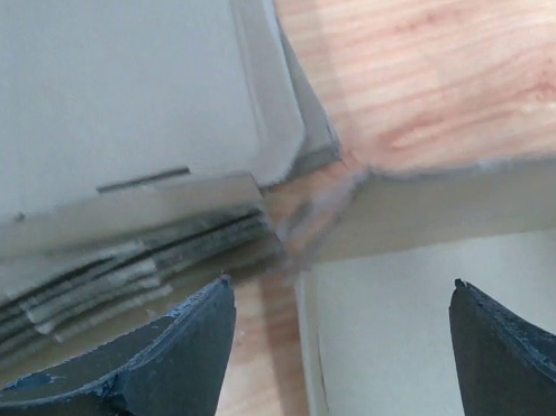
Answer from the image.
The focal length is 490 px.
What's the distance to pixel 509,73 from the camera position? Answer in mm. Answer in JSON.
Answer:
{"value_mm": 349}
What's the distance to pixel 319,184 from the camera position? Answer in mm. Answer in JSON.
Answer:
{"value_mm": 322}
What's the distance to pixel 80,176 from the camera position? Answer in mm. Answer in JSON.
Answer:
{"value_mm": 275}
